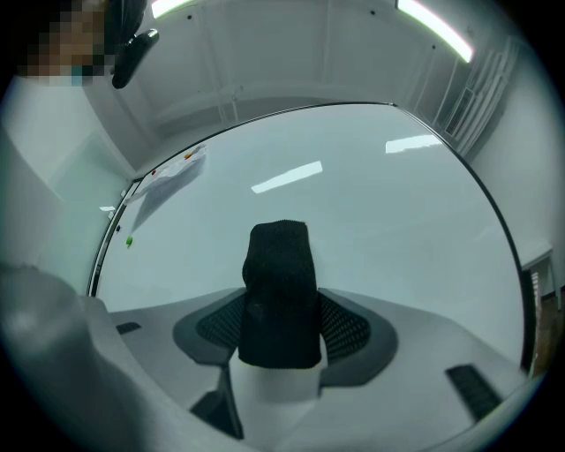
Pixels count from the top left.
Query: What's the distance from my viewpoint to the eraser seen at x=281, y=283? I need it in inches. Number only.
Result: 3.6
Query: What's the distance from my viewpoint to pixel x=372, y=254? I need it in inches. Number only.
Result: 4.1
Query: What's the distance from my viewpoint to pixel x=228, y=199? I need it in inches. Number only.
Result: 7.5
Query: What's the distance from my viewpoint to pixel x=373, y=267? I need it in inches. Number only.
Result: 3.9
